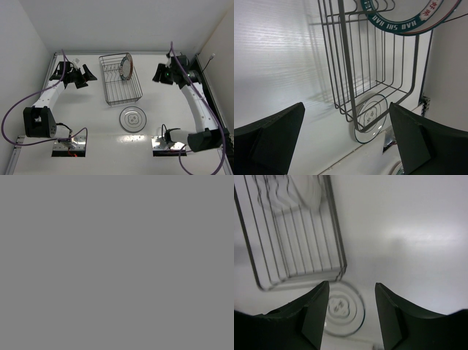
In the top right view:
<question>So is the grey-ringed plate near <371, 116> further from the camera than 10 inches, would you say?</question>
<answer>Yes.</answer>
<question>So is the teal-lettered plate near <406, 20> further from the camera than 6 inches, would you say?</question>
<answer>Yes.</answer>
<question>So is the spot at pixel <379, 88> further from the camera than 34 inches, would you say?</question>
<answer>No.</answer>
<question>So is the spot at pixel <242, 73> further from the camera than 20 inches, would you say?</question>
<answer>No.</answer>
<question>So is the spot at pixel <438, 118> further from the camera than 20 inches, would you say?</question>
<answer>Yes.</answer>
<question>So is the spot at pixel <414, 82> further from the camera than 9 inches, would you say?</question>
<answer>Yes.</answer>
